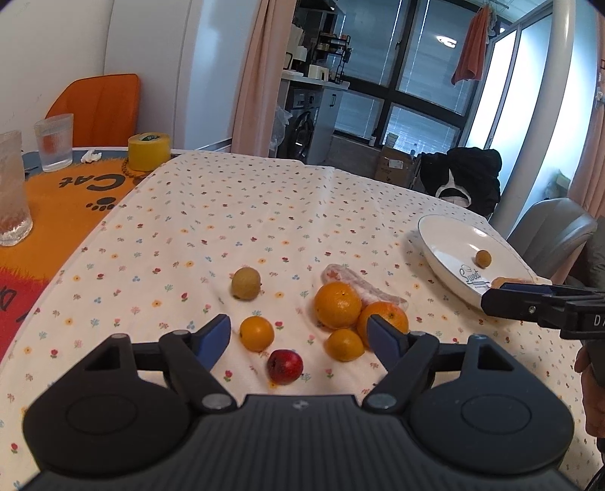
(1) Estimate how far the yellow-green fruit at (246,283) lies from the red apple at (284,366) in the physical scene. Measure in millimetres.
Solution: I'd say 82 mm.
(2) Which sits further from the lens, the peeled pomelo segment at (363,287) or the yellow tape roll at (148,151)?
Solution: That would be the yellow tape roll.
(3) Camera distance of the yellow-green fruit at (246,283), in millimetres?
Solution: I'd say 228 mm.
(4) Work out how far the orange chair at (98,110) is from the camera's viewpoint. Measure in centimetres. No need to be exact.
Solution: About 74 cm from the camera.
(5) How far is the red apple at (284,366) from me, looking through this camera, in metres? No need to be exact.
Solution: The depth is 0.17 m.
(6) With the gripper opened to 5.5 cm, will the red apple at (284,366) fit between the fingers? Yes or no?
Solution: Yes
